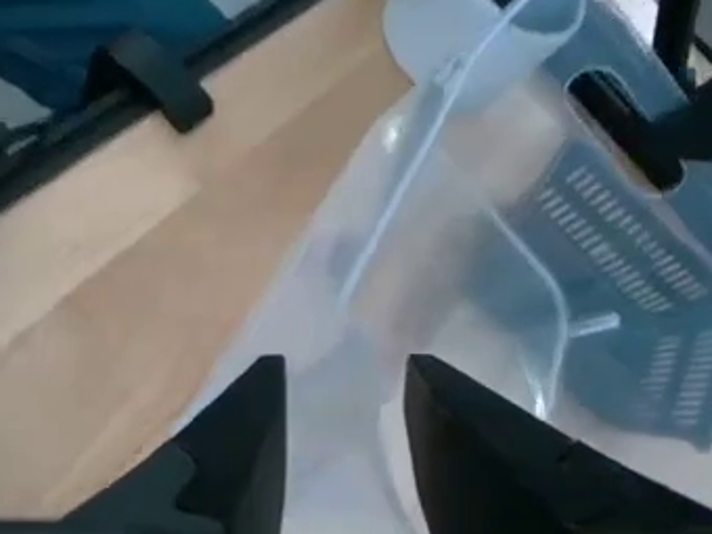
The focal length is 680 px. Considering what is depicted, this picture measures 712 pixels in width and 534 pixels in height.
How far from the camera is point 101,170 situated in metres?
0.305

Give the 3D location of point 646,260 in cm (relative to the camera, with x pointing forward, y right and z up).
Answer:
(42.8, 17.2, 0.4)

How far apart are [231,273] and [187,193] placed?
4.5 centimetres

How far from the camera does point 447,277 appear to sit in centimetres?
39.0

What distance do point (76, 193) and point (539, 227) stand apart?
275 mm

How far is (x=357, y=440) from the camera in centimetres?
32.3

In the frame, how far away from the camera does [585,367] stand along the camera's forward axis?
418mm

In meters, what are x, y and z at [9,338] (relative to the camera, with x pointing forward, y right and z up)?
(0.259, -0.140, -0.029)

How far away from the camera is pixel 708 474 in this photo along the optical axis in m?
0.438

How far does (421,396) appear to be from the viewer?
0.317 feet

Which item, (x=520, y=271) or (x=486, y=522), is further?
(x=520, y=271)

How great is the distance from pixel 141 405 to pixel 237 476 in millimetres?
230

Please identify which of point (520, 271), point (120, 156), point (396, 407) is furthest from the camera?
point (520, 271)

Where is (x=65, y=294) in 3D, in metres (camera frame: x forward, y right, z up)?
(0.277, -0.124, -0.012)

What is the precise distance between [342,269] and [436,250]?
6.6 cm

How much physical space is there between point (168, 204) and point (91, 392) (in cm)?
9.7

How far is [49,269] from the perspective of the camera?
0.908 ft

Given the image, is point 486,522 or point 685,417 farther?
point 685,417

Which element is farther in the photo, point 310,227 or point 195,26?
point 195,26

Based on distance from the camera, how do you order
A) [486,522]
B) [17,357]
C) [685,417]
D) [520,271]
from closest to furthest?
[486,522], [17,357], [685,417], [520,271]

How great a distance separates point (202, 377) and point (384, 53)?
24.3 cm

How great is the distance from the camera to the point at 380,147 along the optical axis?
0.393 meters

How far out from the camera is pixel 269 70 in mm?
379
